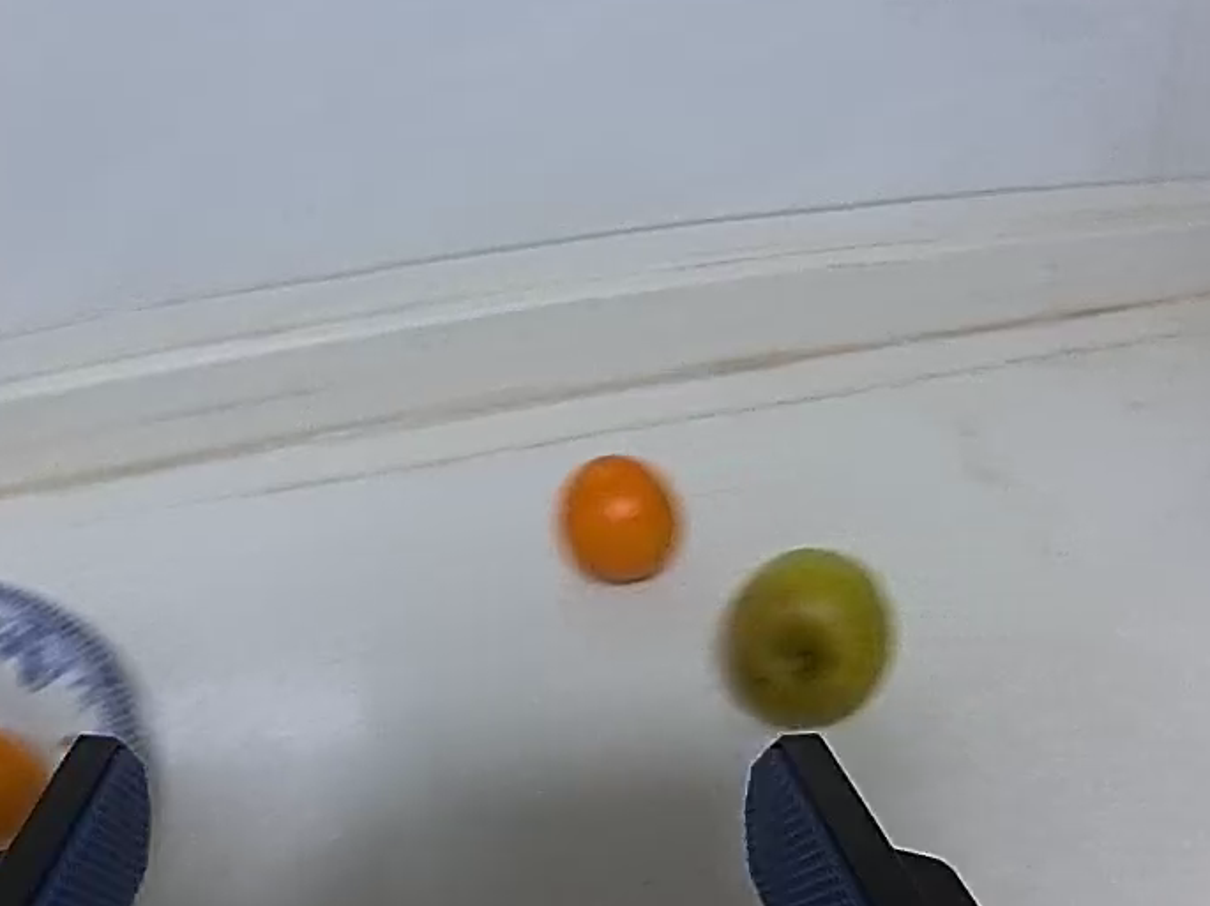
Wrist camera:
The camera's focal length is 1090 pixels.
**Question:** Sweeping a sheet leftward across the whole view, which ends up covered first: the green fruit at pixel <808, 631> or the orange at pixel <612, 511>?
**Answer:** The green fruit.

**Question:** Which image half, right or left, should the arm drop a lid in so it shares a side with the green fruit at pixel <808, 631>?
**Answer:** Right.

